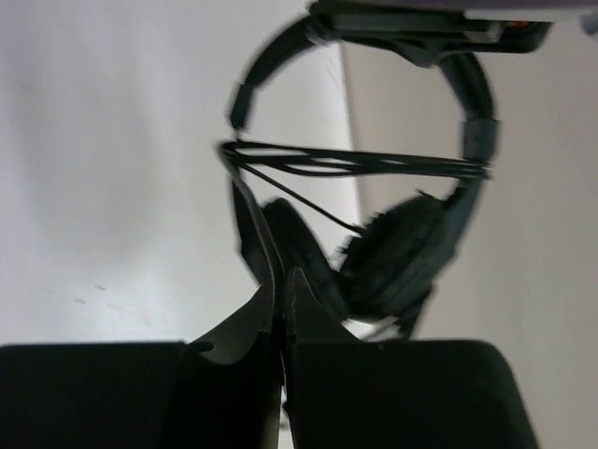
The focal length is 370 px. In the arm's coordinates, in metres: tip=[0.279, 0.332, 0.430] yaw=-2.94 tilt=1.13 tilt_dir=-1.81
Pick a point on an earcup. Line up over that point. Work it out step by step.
Earcup: pixel (393, 262)
Spot straight below the gripper: (75, 266)
Error right in the picture: about 0.093 m
Error up in the picture: about 0.004 m
Picture right, in the arm's axes = (cos(yaw), sin(yaw)) = (cos(-2.94), sin(-2.94)) = (-0.980, -0.200)
Picture up, in the arm's axes = (-sin(yaw), cos(yaw)) = (0.200, -0.980)
Move = error right * picture right + error up * picture up = 0.093 * (-0.980, -0.200) + 0.004 * (0.200, -0.980) = (-0.090, -0.023) m
Target = tip + move = (0.279, 0.332) + (-0.090, -0.023) = (0.189, 0.309) m
Distance to move = sqrt((-0.090)^2 + (-0.023)^2) = 0.093 m
Lined up before the move (within 0.02 m)? 0.093 >= 0.02, so no
